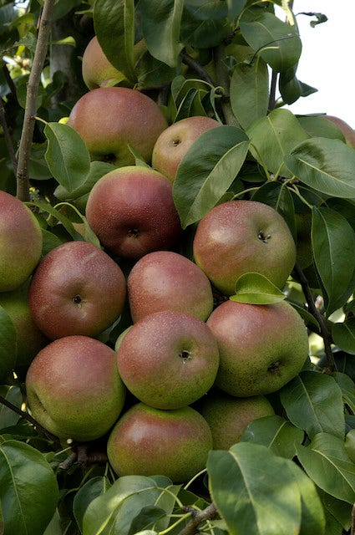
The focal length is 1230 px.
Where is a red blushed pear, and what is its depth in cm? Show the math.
Location: (75, 388)
Edges: (65, 337), (85, 440)
Size in pixels = √((85 - 65)² + (440 - 337)²) = 105 px
Actual size ≈ 7.0 cm
Distance from the camera = focal length · actual size / size in pixels = 1230 · 7.0 / 105 = 82.0 cm
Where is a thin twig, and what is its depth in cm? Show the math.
Location: (317, 317)
Edges: (296, 263), (334, 369)
Size in pixels = √((334 - 296)² + (369 - 263)²) = 113 px
Actual size ≈ 8.7 cm
Distance from the camera = focal length · actual size / size in pixels = 1230 · 8.7 / 113 = 94.7 cm
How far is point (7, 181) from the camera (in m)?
1.138
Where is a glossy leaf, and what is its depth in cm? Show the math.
Location: (208, 171)
Edges: (181, 224), (235, 127)
Size in pixels = √((235 - 181)² + (224 - 127)²) = 111 px
Actual size ≈ 8.1 cm
Distance from the camera = focal length · actual size / size in pixels = 1230 · 8.1 / 111 = 89.8 cm
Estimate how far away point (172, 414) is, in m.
0.818
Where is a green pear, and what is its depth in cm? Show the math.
Location: (159, 443)
Edges: (107, 443), (211, 442)
Size in pixels = √((211 - 107)² + (443 - 442)²) = 104 px
Actual size ≈ 6.9 cm
Distance from the camera = focal length · actual size / size in pixels = 1230 · 6.9 / 104 = 81.6 cm
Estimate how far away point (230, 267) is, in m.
0.867
